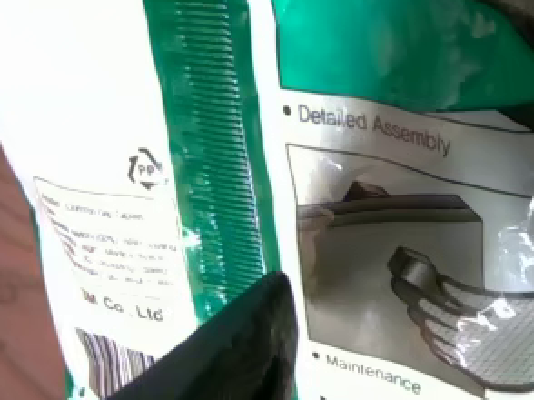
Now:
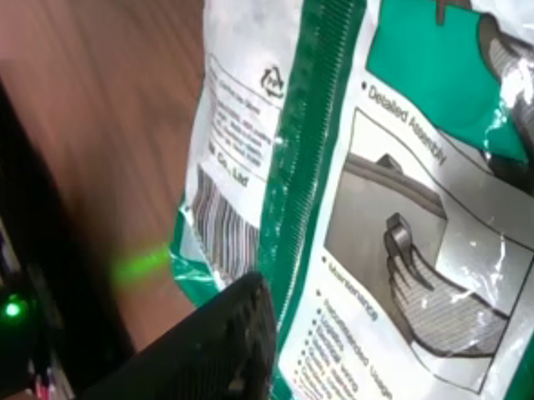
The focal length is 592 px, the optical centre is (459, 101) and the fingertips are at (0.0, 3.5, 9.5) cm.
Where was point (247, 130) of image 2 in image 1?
[134, 248]
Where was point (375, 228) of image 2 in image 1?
[374, 281]
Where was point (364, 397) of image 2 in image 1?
out of view
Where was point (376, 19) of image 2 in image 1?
[271, 15]
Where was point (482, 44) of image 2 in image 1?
out of view
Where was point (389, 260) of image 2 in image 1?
[411, 310]
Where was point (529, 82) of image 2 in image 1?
out of view
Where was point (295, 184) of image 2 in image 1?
[233, 283]
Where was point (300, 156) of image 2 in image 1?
[226, 245]
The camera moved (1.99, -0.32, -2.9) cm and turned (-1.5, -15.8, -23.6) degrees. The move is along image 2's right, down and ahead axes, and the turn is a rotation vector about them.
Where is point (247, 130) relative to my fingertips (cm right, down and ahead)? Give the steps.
Same point in image 1: (134, 248)
Lens distortion: small
With the camera's turn undone = (134, 248) rotated by (1.5, 15.8, 23.6) degrees = (296, 122)
Parallax in x = 296 − 247 = 49 px
Pixels from centre = 296 − 459 = -163 px
Depth = (focal length × move right − pixels from centre × move ahead) / parallax = (592 × 1.99 − (-163) × (-2.9)) / 49 = (1178.08 − 472.7) / 49 = 705.38 / 49 = 14.4 cm
Right of the camera = (x − centre x) × depth / focal length = (247 − 459) × 14.4 / 592 = -5.2 cm
Down from the camera = (y − centre y) × depth / focal length = (130 − 101) × 14.4 / 592 = 0.7 cm
Offset = (right, down, depth) − fingertips = (-5.2, 0.7, 14.4) − (0.0, 3.5, 9.5) = (-5.2, -2.8, 4.9) cm
Would closing now pinch that exact spot? no
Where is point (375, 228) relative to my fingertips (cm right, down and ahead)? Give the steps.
Same point in image 1: (374, 281)
Lens distortion: small
With the camera's turn undone = (374, 281) rotated by (1.5, 15.8, 23.6) degrees = (473, 247)
Parallax in x = 473 − 375 = 98 px
Pixels from centre = 473 − 459 = 14 px
Depth = (focal length × move right − pixels from centre × move ahead) / parallax = (592 × 1.99 − 14 × (-2.9)) / 98 = (1178.08 − (-40.6)) / 98 = 1218.68 / 98 = 12.4 cm
Right of the camera = (x − centre x) × depth / focal length = (375 − 459) × 12.4 / 592 = -1.8 cm
Down from the camera = (y − centre y) × depth / focal length = (228 − 101) × 12.4 / 592 = 2.7 cm
Offset = (right, down, depth) − fingertips = (-1.8, 2.7, 12.4) − (0.0, 3.5, 9.5) = (-1.8, -0.8, 2.9) cm
Would closing now pinch that exact spot? no
